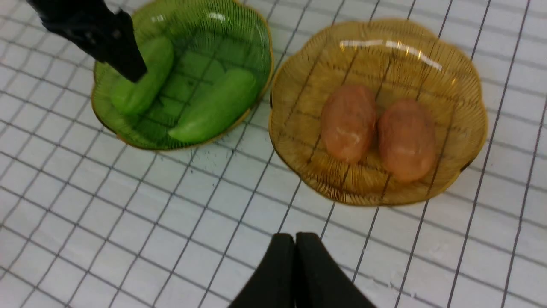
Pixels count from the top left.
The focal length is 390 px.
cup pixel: not in view
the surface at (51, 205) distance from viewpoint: 52.1 cm
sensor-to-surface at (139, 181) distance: 51.6 cm
